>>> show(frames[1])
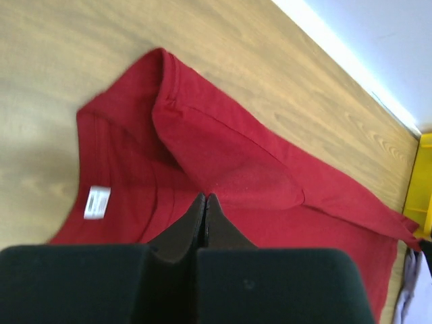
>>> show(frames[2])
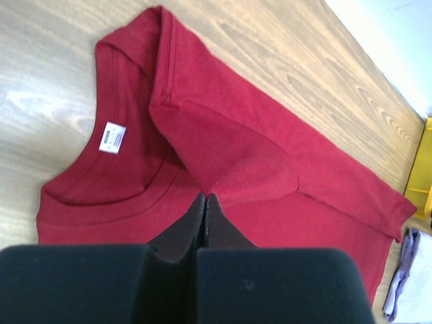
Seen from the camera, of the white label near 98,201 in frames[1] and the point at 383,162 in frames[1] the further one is the point at 383,162 in frames[1].
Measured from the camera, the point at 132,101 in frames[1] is 26 centimeters away.
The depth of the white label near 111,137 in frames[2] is 25 centimeters.
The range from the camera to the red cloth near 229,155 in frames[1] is 30 centimeters.
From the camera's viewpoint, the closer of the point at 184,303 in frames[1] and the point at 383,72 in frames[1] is the point at 184,303 in frames[1].
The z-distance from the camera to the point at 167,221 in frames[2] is 29 centimeters.
